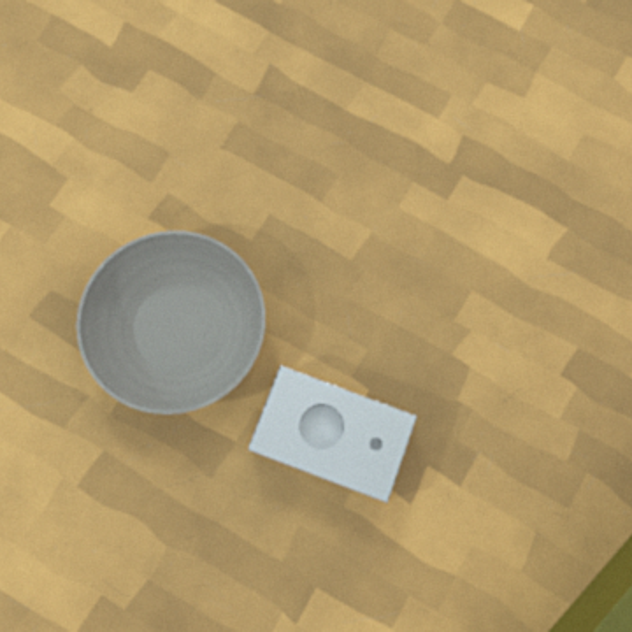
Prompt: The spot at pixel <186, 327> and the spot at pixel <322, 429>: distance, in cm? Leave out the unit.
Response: 9

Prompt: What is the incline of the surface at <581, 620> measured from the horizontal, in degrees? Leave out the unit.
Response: 90

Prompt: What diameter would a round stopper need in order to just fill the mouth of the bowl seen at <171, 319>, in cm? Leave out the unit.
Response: 9

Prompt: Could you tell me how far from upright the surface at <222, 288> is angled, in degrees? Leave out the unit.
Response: 56

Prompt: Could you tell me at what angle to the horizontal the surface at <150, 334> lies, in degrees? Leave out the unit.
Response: 0

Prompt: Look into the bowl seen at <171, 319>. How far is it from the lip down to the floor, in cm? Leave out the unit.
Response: 2

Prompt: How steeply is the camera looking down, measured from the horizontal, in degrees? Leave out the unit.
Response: 78

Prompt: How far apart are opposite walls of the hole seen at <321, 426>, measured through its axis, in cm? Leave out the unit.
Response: 2

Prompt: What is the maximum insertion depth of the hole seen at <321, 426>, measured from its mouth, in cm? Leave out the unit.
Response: 1

